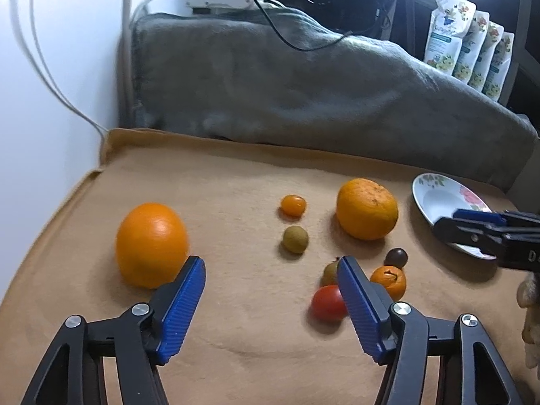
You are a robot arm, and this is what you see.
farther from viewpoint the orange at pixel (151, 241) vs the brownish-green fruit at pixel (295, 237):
brownish-green fruit
